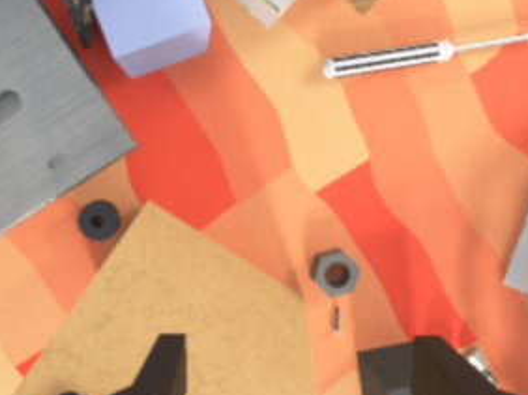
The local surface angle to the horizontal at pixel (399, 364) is 90 deg.
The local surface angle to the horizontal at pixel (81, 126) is 0 deg.
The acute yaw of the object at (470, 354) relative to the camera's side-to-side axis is 52 deg.
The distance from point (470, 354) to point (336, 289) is 103 mm.
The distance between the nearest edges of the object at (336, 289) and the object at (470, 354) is 91 mm.
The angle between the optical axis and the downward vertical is 11 deg.
